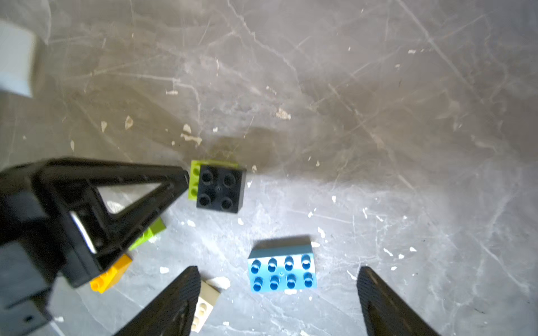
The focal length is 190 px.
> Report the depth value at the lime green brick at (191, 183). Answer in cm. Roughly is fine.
about 17 centimeters
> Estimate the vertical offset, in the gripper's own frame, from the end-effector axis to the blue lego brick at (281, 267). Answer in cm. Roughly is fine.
down by 7 centimeters
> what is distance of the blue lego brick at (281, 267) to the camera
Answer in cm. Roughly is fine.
about 18 centimeters
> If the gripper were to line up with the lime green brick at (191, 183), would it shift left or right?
left
